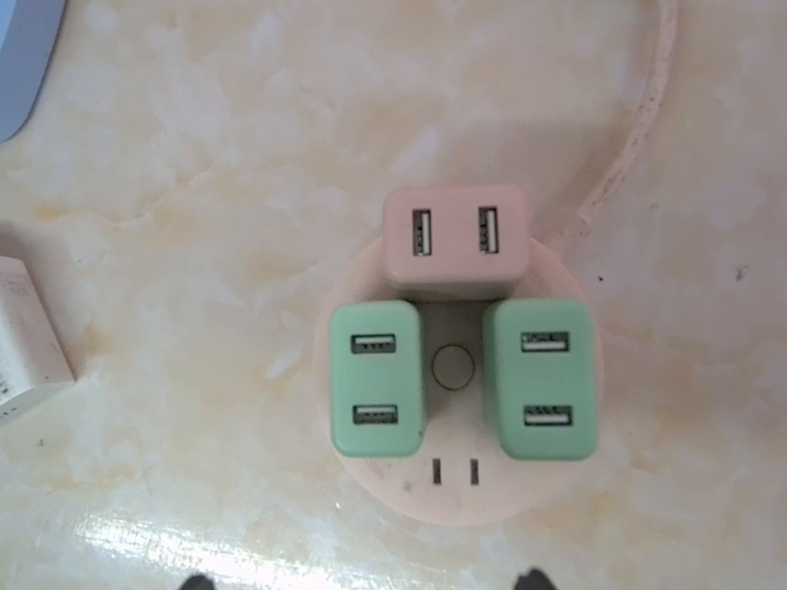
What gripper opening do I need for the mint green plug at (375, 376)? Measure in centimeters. About 2.6 centimeters
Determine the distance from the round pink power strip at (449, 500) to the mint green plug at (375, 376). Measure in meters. About 0.065 meters
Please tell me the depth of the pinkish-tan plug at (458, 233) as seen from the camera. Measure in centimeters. About 15.9 centimeters
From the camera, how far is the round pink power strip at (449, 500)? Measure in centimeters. About 19.8 centimeters
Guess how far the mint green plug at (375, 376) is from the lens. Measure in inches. About 6.3 inches
